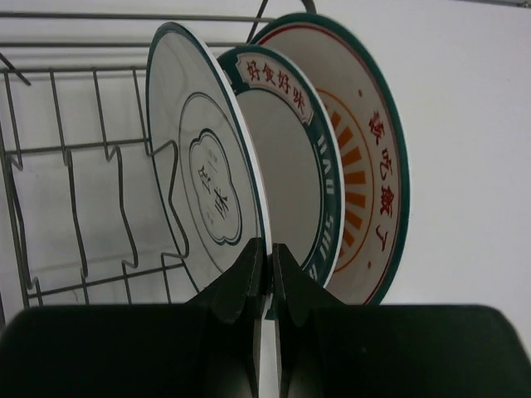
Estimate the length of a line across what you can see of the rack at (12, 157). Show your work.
Real size: about 18.7 cm
Edges: (75, 67), (108, 283)
Apparent size = sqrt((108 - 75)^2 + (283 - 67)^2) = 219 px
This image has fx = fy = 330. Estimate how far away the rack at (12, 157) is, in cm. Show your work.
Depth = focal length * real size / apparent size = 330 * 18.7 / 219 = 28.2 cm
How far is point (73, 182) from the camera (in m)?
0.27
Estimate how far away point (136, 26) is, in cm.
29.5
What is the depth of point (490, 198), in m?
0.42
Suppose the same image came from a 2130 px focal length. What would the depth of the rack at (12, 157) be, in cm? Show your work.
Depth = focal length * real size / apparent size = 2130 * 18.7 / 219 = 181.9 cm
